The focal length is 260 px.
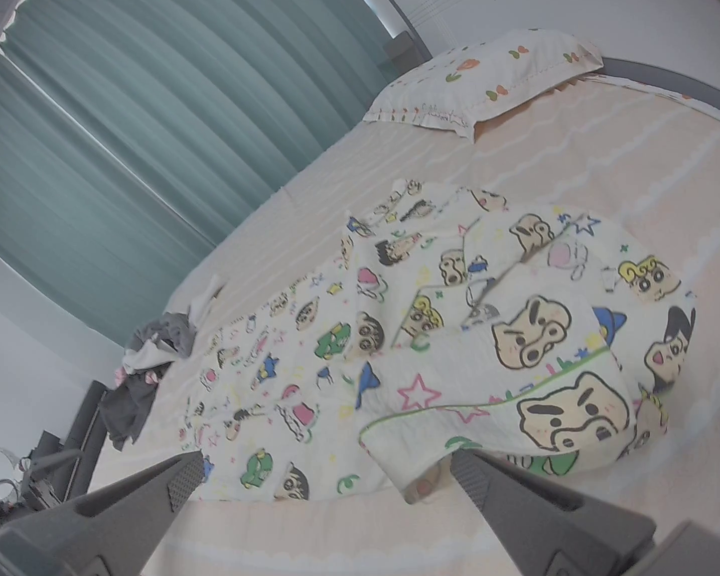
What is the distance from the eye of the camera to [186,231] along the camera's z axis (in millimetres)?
1482

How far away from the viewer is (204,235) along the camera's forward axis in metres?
1.53

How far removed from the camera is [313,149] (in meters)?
1.44

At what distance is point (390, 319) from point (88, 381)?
2.80 metres

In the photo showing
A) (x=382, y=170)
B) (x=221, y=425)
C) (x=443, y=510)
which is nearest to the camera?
(x=443, y=510)

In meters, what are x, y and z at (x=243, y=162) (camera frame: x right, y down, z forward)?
(-0.658, -0.760, 1.373)

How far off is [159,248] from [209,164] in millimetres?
692

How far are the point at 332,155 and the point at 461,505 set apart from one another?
1106 mm

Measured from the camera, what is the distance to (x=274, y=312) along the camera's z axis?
1.320ft

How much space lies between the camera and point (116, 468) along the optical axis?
0.42 meters

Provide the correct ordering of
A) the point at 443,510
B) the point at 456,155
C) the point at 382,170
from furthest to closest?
1. the point at 382,170
2. the point at 456,155
3. the point at 443,510

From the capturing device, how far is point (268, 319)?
403mm

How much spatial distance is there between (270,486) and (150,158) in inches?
71.81

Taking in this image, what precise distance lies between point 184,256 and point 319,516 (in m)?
1.88

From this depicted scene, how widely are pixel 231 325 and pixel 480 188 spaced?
474 millimetres

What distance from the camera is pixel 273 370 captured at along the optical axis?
31.5 cm

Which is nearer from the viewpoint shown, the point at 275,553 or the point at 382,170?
the point at 275,553

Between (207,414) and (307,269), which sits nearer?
(207,414)

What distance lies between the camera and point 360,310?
260 millimetres

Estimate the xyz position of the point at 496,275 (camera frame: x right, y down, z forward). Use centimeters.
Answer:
(11.8, -1.3, 21.6)

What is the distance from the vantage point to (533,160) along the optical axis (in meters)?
0.30

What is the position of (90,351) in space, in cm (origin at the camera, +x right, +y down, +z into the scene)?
(-247.0, 50.3, 155.5)
